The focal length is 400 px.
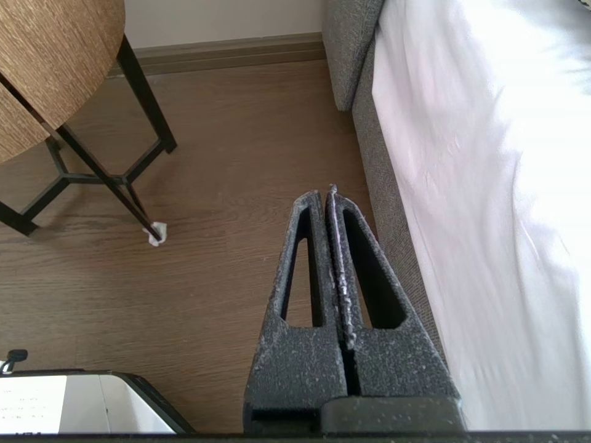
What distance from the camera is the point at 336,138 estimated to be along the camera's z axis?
3.207 feet

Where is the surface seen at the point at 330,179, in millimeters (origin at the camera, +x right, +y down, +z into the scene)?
(82, -99, 937)

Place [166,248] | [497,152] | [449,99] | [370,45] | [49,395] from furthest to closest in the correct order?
1. [166,248]
2. [370,45]
3. [49,395]
4. [449,99]
5. [497,152]

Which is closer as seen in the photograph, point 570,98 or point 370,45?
point 570,98

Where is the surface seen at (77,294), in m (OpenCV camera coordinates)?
(-0.475, 0.159, 0.850)

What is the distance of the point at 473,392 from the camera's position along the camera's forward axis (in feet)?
1.387

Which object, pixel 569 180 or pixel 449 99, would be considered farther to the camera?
pixel 449 99

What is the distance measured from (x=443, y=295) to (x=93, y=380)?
0.464 meters

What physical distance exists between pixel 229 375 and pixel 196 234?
1.031ft

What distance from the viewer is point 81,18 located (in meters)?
0.397

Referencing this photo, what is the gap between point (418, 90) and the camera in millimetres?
459

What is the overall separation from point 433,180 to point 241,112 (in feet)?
2.222

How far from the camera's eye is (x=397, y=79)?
542mm

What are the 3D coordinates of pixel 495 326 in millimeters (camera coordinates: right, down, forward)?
(186, 98, 369)

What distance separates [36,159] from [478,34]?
0.999 m

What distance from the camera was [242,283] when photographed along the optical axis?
33.72 inches

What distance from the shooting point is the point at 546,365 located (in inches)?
12.15

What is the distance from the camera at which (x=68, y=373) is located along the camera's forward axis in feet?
1.742

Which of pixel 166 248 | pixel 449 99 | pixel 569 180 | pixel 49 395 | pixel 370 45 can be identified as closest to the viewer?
pixel 569 180

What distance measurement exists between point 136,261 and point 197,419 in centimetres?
35.6

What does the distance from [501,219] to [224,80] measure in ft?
2.880

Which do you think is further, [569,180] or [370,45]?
[370,45]

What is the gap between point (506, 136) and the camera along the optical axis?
32.4 centimetres
